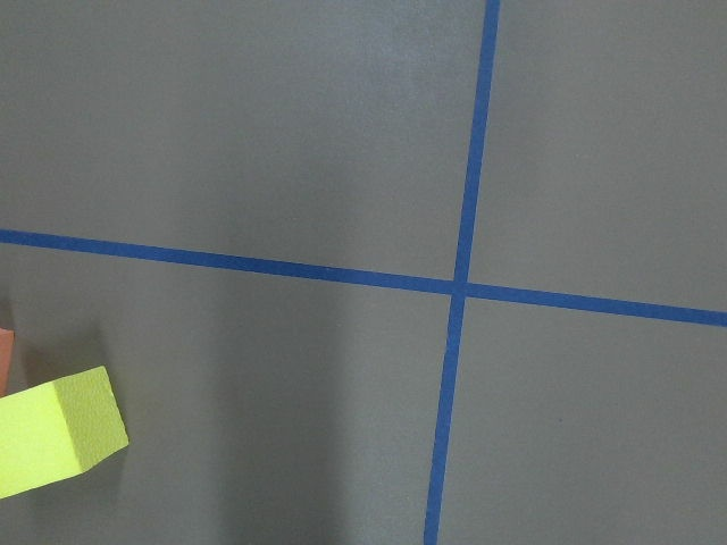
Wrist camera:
Q: So how far is point [382, 274] from point [125, 233]? I need it in cm.
A: 19.1 cm
Q: What is the distance between the camera and point [66, 330]? I need it in cm.
A: 38.6 cm
Q: what depth is point [665, 225] at
I need it in cm.
A: 37.1 cm
Q: What depth would a depth sensor at the camera report for point [125, 233]? I need it in cm.
A: 38.5 cm
Q: Tell me the distance between the camera and point [527, 432]. I need it in cm.
A: 37.4 cm
Q: Can you tell how far point [382, 274] is from the camera? I need it in cm.
A: 37.8 cm
Q: Give me the range from the camera to point [662, 74]. I need it in cm.
A: 37.1 cm
Q: i need the depth for point [111, 191]
I need it in cm.
A: 38.5 cm
